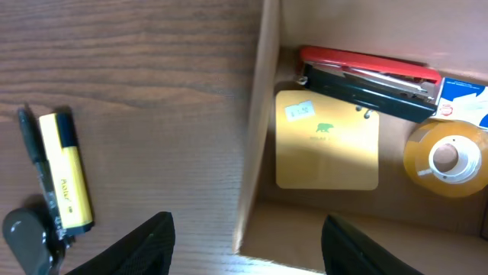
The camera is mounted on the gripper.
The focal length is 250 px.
For the fingers to line up with the yellow highlighter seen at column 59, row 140, the hand should shift 17.0 centimeters left.
The yellow highlighter lies ahead of the gripper tips, along the gripper axis, by 12.9 centimeters.
Along where the gripper points, the separation between its tips and the tape roll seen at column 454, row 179 is 7.9 centimeters.
In the left-right direction, the tape roll is displaced from the claw by 15.5 centimeters right.
